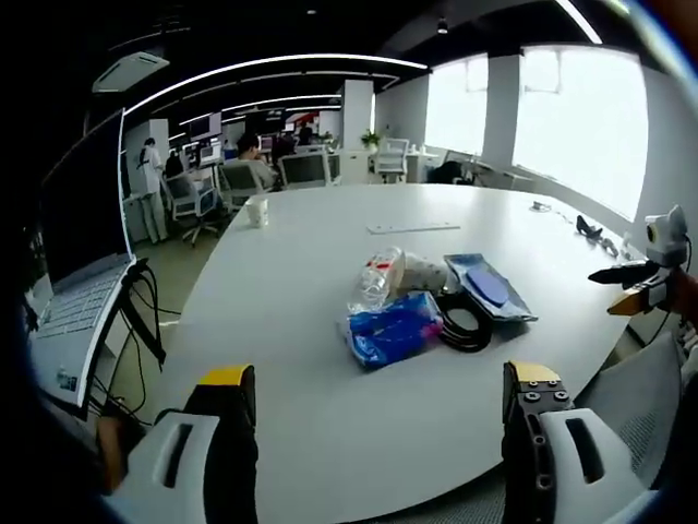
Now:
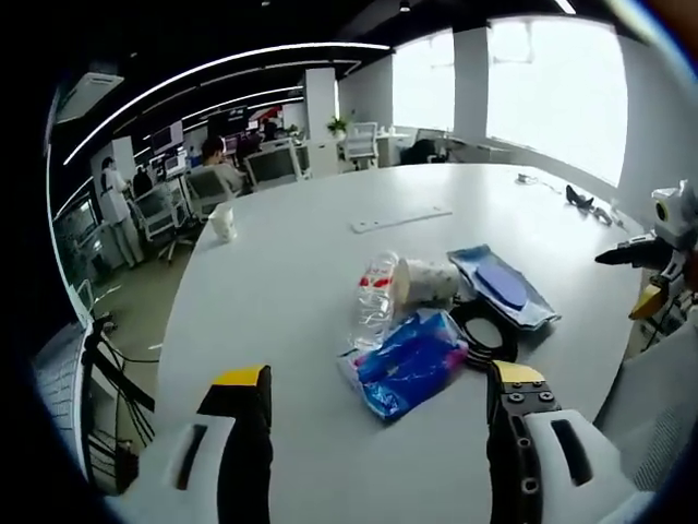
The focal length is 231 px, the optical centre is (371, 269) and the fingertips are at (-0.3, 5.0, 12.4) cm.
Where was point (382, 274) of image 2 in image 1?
[384, 261]
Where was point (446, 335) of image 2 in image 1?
[427, 312]
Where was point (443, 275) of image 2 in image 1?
[433, 268]
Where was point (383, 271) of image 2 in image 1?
[386, 259]
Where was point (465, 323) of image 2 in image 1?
[447, 310]
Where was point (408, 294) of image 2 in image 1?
[402, 279]
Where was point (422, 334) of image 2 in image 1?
[407, 308]
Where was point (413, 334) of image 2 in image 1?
[400, 306]
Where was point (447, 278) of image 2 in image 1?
[436, 271]
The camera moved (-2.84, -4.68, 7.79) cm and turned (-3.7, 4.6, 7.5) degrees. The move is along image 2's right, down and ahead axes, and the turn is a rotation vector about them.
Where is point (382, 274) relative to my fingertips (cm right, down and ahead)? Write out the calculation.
Same point in image 1: (384, 261)
Lens distortion: small
Corrected for the turn = (384, 261) rotated by (3.7, -4.6, -7.5) degrees = (363, 246)
Parallax in y = 246 - 274 = -28 px
Pixels from centre = 246 - 269 = -23 px
Depth = (focal length · move down - pixels from centre · move ahead) / parallax = (231 · (-4.68) - (-23) · 7.79) / (-28) = (-1081.08 - (-179.17)) / (-28) = -901.91 / (-28) = 32.2 cm
Right of the camera ≈ 1.4 cm
Down from the camera ≈ 0.8 cm
Offset = (right, down, depth) - fingertips = (1.4, 0.8, 32.2) - (-0.3, 5.0, 12.4) = (1.7, -4.2, 19.8) cm
Between the fingers? no
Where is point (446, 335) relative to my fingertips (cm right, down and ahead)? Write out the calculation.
Same point in image 1: (427, 312)
Lens distortion: too large to triangulate
Estimated depth ≈ 24.9 cm
Right of the camera ≈ 8.6 cm
Down from the camera ≈ 7.7 cm
Offset = (right, down, depth) - fingertips = (8.6, 7.7, 24.9) - (-0.3, 5.0, 12.4) = (8.9, 2.7, 12.5) cm
Between the fingers? no
